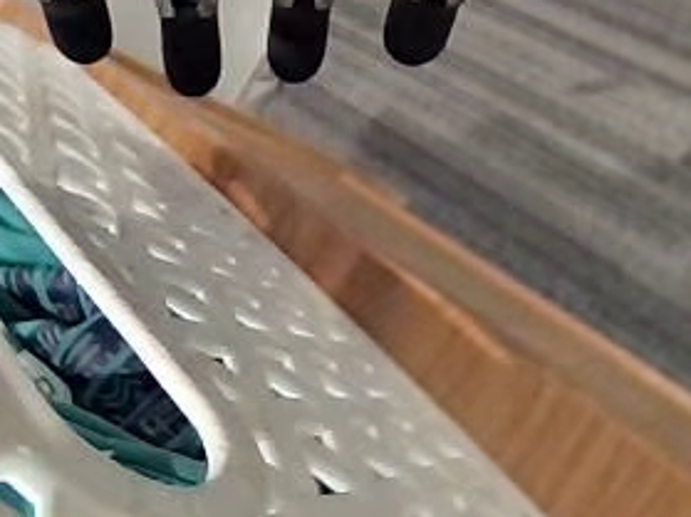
Please tell me the depth of the slotted wall @ (338, 426) as seen from the camera. Use centimetres. -> 15.0
depth of the spot at (560, 401)
Use centimetres. -> 19.3
Is the spot at (295, 1) more than 11 centimeters from where the picture was taken? Yes or no? -> Yes
Which is farther out, the spot at (87, 30) or the spot at (565, 416)? -> spot at (565, 416)
